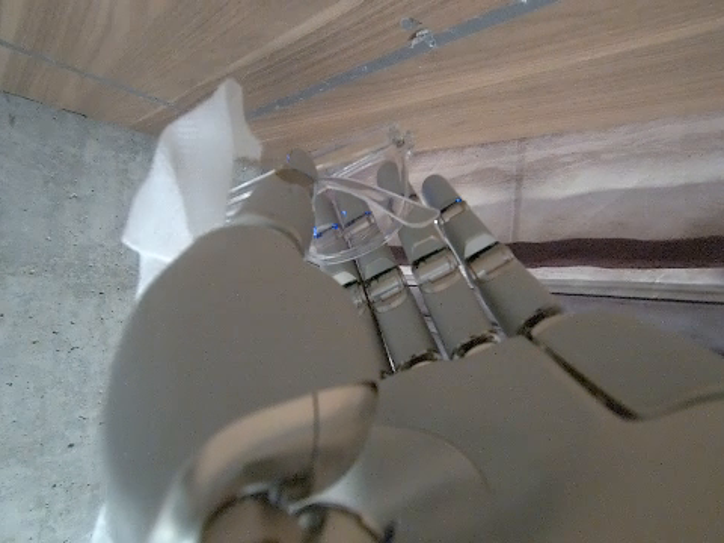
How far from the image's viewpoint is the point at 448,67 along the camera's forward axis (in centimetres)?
34.6

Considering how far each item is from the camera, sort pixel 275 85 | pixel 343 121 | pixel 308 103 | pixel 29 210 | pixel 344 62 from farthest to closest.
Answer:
pixel 29 210, pixel 343 121, pixel 308 103, pixel 275 85, pixel 344 62

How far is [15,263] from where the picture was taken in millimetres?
578

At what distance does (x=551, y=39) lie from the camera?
0.956ft

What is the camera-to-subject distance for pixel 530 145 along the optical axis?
49.9cm

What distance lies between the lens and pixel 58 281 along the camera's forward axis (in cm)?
62.2

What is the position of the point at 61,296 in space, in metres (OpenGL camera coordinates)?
(-0.560, -0.043, -0.627)

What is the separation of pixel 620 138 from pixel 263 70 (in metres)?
0.45

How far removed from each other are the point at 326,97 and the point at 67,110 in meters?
0.51

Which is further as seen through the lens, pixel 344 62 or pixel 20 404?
pixel 20 404

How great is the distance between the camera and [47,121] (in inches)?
23.33

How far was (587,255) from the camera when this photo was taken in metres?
0.43

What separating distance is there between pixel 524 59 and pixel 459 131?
185 millimetres

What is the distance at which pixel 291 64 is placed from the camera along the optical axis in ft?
1.23

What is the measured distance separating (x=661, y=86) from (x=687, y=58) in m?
0.05

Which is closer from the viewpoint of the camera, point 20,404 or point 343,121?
point 343,121

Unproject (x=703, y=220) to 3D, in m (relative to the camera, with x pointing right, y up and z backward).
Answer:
(0.374, 0.051, -0.367)
